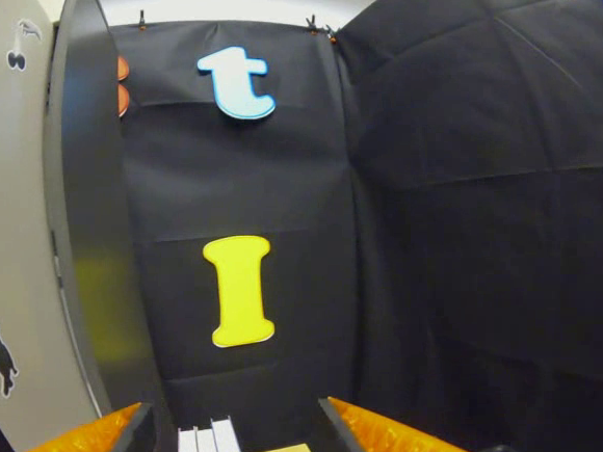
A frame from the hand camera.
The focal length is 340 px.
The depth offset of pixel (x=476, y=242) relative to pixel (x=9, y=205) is 39.5cm.
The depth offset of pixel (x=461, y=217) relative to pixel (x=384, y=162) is -19.0cm.
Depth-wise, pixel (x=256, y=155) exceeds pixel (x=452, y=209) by 18.5cm.
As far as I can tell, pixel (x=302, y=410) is 80.8cm from the camera.
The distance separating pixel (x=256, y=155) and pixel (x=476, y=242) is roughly 55.5cm.
